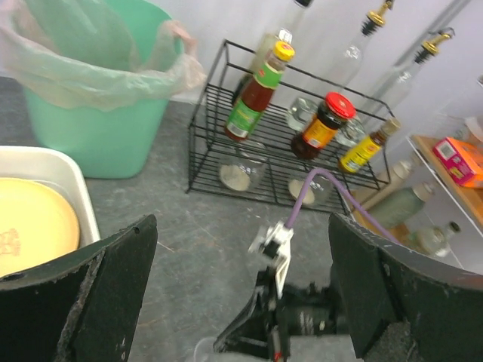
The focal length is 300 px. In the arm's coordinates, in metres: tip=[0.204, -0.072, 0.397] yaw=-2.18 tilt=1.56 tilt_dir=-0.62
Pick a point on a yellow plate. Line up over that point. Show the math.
Yellow plate: pixel (39, 224)
Spot straight below the gripper: (137, 352)
Gap right in the image ≈ -0.182 m
Gap up in the image ≈ 0.156 m
Image right, in the arm's axes = (cos(yaw), sin(yaw)) = (cos(-2.18), sin(-2.18)) = (-0.572, -0.820)
Image up, in the arm's axes = (-sin(yaw), cos(yaw)) = (0.820, -0.572)
Move = gap right × image right + gap up × image up = -0.182 × (-0.572, -0.820) + 0.156 × (0.820, -0.572) = (0.232, 0.060) m
Target = tip + move = (0.204, -0.072) + (0.232, 0.060) = (0.436, -0.012) m
Length of the move = √(0.232² + 0.060²) = 0.240 m
Already lined up (within 0.02 m)? 0.240 ≥ 0.02, so no
